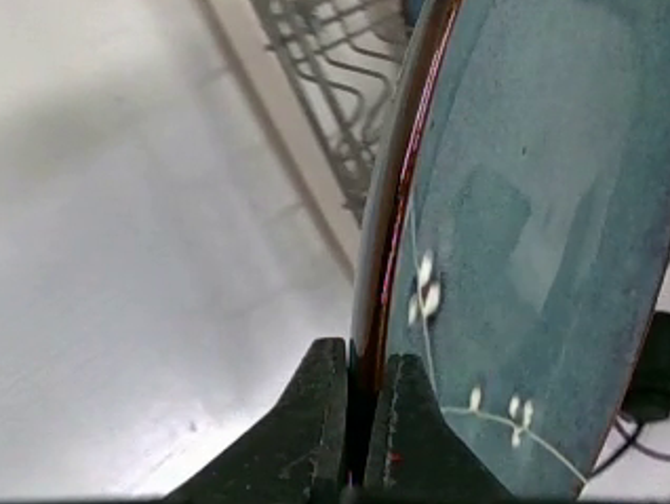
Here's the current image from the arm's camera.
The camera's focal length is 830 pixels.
In camera coordinates, the spot at pixel (376, 351) has a depth of 12.6 cm.
In camera coordinates, the spot at pixel (131, 43) has a depth of 52.0 cm.
In camera coordinates, the spot at pixel (304, 39) has a depth of 55.0 cm.
In camera coordinates, the spot at pixel (569, 114) has a depth of 22.0 cm.
